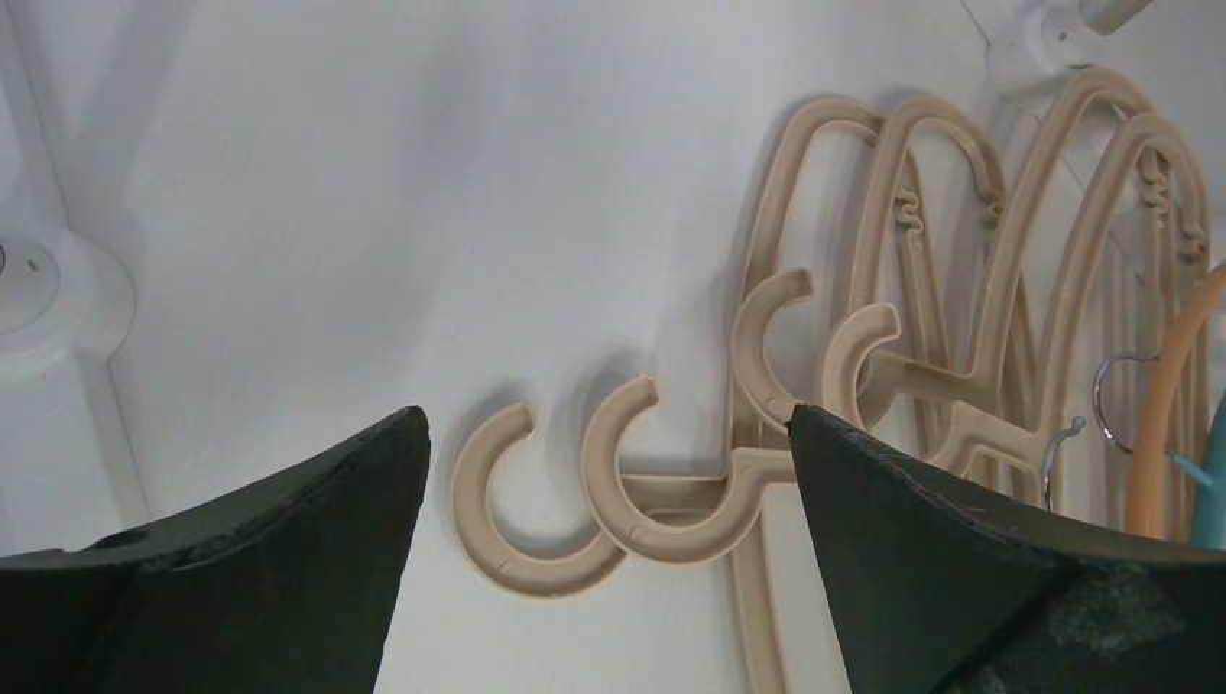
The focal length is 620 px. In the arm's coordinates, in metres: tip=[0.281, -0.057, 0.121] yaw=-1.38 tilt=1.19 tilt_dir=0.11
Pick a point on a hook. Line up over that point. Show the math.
Hook: pixel (1070, 433)
Going straight down, the gripper lands at: (554, 475)
Gap right in the image ~ 0.189 m
Gap up in the image ~ 0.012 m
Image right, in the arm's axes = (cos(yaw), sin(yaw)) = (cos(-1.38), sin(-1.38)) = (0.190, -0.982)
Image up, in the arm's axes = (-sin(yaw), cos(yaw)) = (0.982, 0.190)
Move = gap right * image right + gap up * image up = 0.189 * (0.190, -0.982) + 0.012 * (0.982, 0.190) = (0.048, -0.183) m
New position = tip + move = (0.281, -0.057) + (0.048, -0.183) = (0.329, -0.240) m
Distance to move = sqrt(0.048**2 + (-0.183)**2) = 0.189 m
Lined up already (within 0.02 m)? 0.189 >= 0.02, so no
